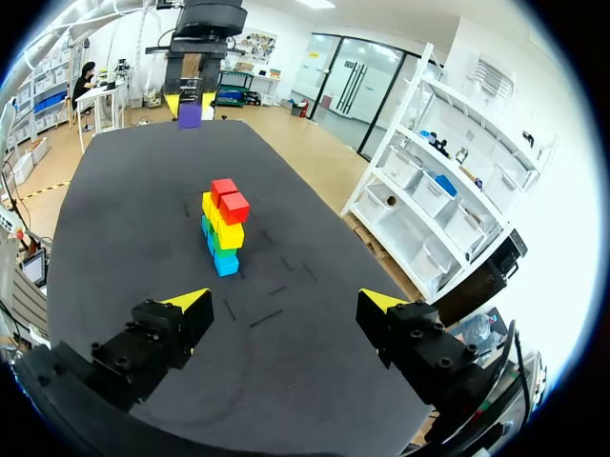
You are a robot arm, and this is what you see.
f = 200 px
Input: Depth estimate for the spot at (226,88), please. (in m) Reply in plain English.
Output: From the lens, the spot at (226,88) is about 3.28 metres away.
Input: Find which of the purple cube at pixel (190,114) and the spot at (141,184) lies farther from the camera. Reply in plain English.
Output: In this photo, of the purple cube at pixel (190,114) and the spot at (141,184), the more distant one is the spot at (141,184).
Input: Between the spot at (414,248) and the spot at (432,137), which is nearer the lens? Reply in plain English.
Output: Looking at the spot at (432,137) and the spot at (414,248), what sits nearer the lens is the spot at (432,137).
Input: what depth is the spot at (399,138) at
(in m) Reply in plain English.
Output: From the lens, the spot at (399,138) is about 1.58 metres away.
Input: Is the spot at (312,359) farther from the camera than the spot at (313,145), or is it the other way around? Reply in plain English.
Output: When the spot at (312,359) and the spot at (313,145) are compared by camera distance, the farther is the spot at (313,145).
